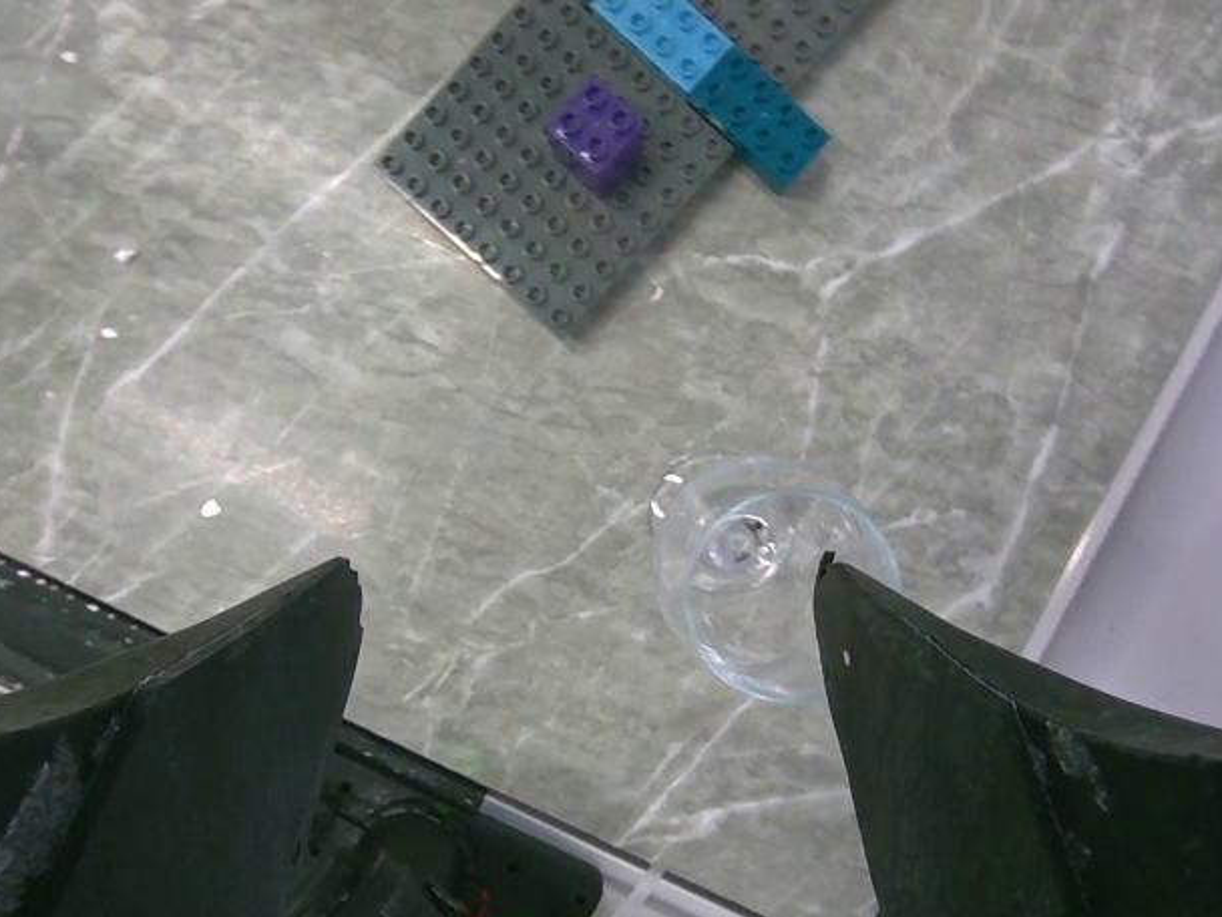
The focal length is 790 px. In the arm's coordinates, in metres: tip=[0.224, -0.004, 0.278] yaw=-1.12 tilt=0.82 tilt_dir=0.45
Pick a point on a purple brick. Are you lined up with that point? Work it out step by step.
Purple brick: pixel (595, 135)
Spot straight below the gripper: (609, 485)
Offset right in the picture ≈ -0.003 m
Offset up in the picture ≈ 0.158 m
Picture right, in the arm's axes = (cos(yaw), sin(yaw)) = (cos(-1.12), sin(-1.12)) = (0.436, -0.900)
Picture up, in the arm's axes = (-sin(yaw), cos(yaw)) = (0.900, 0.436)
Move = offset right × picture right + offset up × picture up = -0.003 × (0.436, -0.900) + 0.158 × (0.900, 0.436) = (0.141, 0.072) m
Goal = tip + move = (0.224, -0.004) + (0.141, 0.072) = (0.365, 0.068) m
Length of the move = √(0.141² + 0.072²) = 0.158 m
Lined up (within 0.02 m)? 0.158 ≥ 0.02, so no
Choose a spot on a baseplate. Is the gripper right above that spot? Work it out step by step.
Baseplate: pixel (475, 165)
Spot straight below the gripper: (609, 485)
Offset right in the picture ≈ -0.065 m
Offset up in the picture ≈ 0.159 m
Picture right, in the arm's axes = (cos(yaw), sin(yaw)) = (cos(-1.12), sin(-1.12)) = (0.436, -0.900)
Picture up, in the arm's axes = (-sin(yaw), cos(yaw)) = (0.900, 0.436)
Move = offset right × picture right + offset up × picture up = -0.065 × (0.436, -0.900) + 0.159 × (0.900, 0.436) = (0.115, 0.128) m
Goal = tip + move = (0.224, -0.004) + (0.115, 0.128) = (0.339, 0.124) m
Length of the move = √(0.115² + 0.128²) = 0.172 m
Lined up (within 0.02 m)? 0.172 ≥ 0.02, so no
